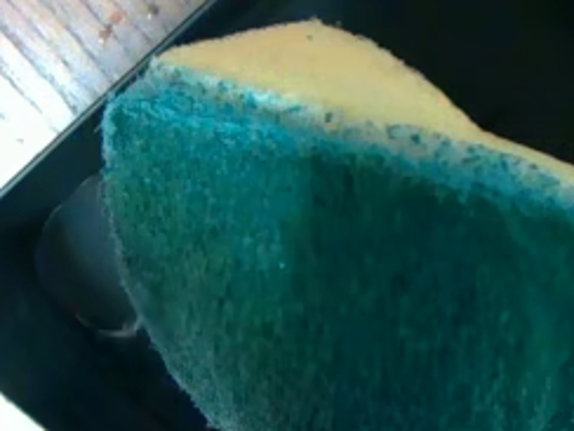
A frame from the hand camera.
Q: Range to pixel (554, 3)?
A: around 7.6 inches
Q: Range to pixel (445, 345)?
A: around 2.6 inches
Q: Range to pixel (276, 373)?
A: around 2.8 inches
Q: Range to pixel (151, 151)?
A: around 2.9 inches
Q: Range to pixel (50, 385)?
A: around 7.1 inches
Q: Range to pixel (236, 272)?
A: around 2.8 inches
